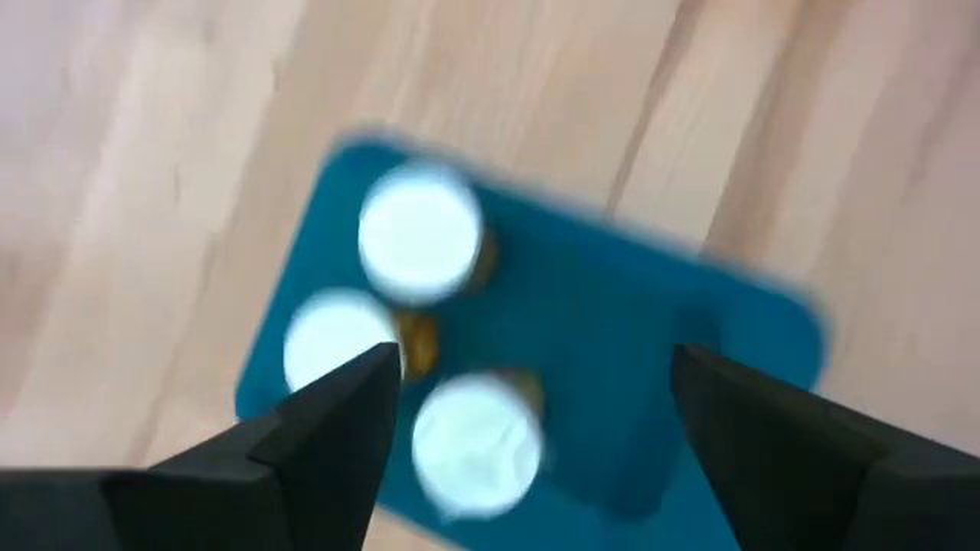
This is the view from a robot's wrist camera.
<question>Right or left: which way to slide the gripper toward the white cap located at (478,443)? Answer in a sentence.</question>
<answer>Horizontally, the white cap located at (478,443) is offset from the gripper to the left.</answer>
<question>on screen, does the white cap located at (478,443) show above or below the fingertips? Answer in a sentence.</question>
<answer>In the frame, the white cap located at (478,443) is below the fingertips.</answer>
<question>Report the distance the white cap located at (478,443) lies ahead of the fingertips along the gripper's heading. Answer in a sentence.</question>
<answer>Looking down the gripper's axis, the fingertips are behind the white cap located at (478,443) by 4.0 cm.</answer>
